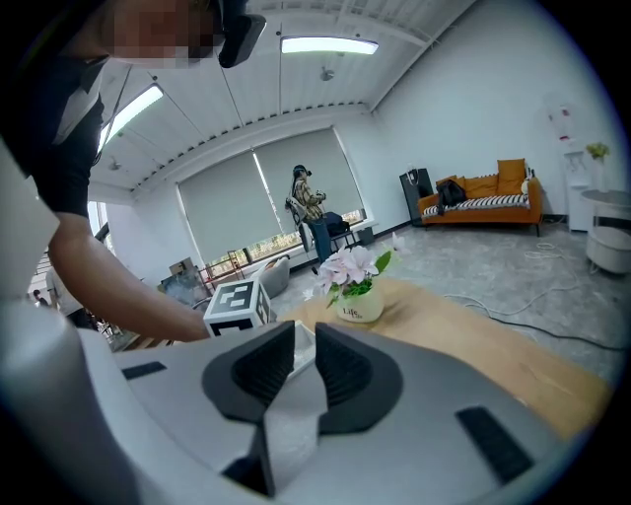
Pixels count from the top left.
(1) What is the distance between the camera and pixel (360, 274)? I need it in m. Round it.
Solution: 0.30 m.
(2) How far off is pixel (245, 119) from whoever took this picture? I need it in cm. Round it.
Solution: 198 cm.
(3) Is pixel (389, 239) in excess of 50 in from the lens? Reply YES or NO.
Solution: YES.
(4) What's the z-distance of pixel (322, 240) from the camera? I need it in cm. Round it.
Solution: 218 cm.
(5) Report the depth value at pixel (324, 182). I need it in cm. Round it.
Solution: 273 cm.
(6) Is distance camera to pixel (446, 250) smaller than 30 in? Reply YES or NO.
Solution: NO.
